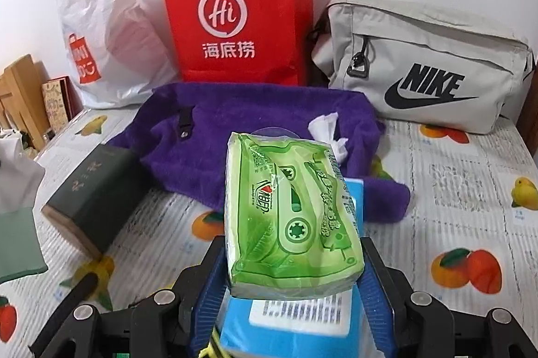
The grey Nike bag located at (424, 63) is smaller than the green tissue pack in real life: false or true?
=> false
If the robot must push one through a tight opening, which is the riskier choice, the grey Nike bag located at (424, 63) or the green tissue pack?
=> the grey Nike bag
